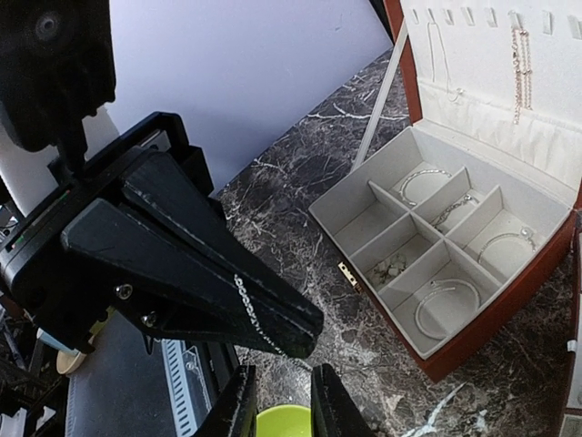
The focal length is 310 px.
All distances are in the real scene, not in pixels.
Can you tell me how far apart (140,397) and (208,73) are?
2.125 feet

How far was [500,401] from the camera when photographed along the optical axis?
0.171 meters

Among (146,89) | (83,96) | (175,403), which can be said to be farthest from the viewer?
(146,89)

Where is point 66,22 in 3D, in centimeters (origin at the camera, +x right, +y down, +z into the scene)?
(-5.1, -4.7, 5.1)

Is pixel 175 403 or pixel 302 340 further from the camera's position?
pixel 175 403

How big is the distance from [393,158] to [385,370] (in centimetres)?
24.2

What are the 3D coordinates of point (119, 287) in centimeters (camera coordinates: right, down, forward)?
(-5.3, 2.2, 9.1)

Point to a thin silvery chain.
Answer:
(250, 310)

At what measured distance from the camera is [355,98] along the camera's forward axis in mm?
618

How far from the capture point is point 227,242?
0.089 meters

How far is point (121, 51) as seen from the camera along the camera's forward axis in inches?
21.14

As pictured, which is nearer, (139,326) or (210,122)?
(139,326)

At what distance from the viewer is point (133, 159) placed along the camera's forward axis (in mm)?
99

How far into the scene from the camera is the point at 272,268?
430 mm

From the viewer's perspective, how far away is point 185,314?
109 mm

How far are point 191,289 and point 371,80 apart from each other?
0.683 metres

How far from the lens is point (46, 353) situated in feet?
8.745

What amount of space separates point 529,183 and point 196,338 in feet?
0.900
